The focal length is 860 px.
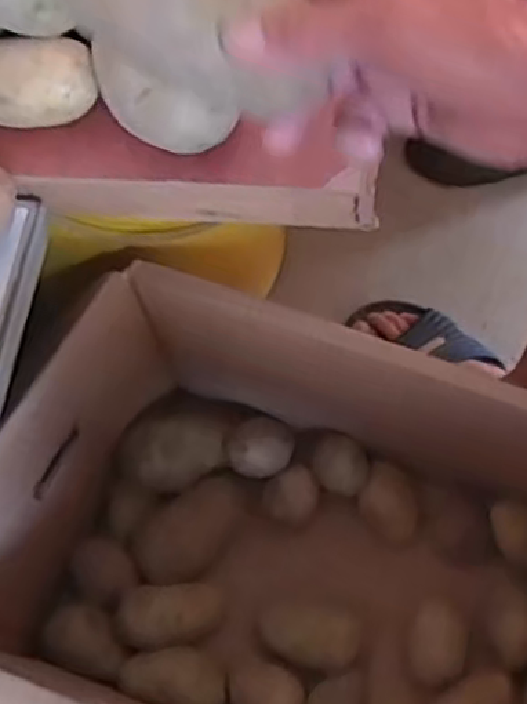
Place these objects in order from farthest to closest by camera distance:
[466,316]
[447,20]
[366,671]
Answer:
[466,316] → [366,671] → [447,20]

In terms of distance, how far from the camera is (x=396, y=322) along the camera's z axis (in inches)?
33.55

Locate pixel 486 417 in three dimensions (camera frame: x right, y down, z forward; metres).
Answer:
(0.161, 0.047, 0.610)

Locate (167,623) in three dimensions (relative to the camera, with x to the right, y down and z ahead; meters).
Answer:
(-0.072, 0.216, 0.744)

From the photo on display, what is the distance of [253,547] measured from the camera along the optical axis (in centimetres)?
77.0

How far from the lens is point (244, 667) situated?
2.429 ft

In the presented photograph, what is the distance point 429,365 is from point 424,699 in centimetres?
29.0

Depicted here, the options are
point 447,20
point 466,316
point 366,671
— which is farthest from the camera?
point 466,316

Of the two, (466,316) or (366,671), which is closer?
(366,671)

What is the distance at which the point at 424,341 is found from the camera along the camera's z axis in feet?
2.726

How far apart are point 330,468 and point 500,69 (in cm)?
51.1

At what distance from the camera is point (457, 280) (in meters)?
0.887

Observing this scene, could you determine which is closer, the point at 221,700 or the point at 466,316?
the point at 221,700

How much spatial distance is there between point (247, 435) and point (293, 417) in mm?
44

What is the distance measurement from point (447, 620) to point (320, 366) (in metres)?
0.249

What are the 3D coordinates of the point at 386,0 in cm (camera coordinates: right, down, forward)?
(4.6, -13.0, 30.6)

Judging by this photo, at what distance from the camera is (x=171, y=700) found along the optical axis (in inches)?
29.01

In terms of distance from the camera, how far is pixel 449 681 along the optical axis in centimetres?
70.9

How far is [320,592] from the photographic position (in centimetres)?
75.2

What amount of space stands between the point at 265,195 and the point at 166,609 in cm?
40.4

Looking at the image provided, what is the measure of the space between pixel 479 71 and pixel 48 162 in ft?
0.884

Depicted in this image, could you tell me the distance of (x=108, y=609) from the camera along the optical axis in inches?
30.26

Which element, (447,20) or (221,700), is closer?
(447,20)
